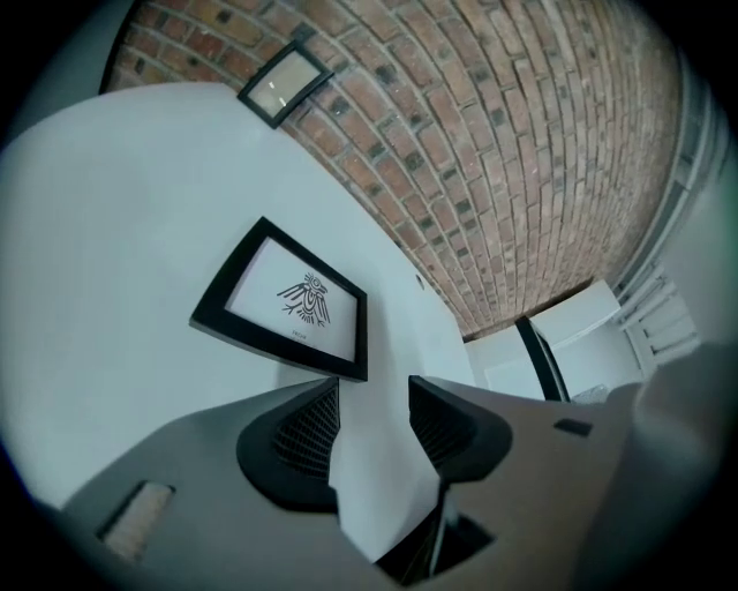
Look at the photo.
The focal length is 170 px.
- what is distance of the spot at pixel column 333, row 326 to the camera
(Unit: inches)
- 6.6 in
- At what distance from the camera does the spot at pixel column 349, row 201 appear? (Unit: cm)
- 38.0 cm
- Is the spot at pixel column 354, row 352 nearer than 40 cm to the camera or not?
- yes
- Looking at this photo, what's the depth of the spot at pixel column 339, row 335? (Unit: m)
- 0.169 m
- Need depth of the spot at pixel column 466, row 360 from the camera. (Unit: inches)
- 28.1 in
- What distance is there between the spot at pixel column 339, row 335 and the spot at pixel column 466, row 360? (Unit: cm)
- 76.0 cm
